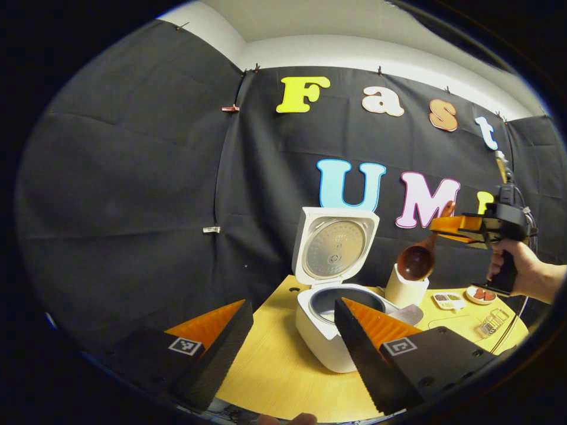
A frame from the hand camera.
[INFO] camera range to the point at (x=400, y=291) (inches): 20.0
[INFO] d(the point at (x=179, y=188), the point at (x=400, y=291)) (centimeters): 97.4
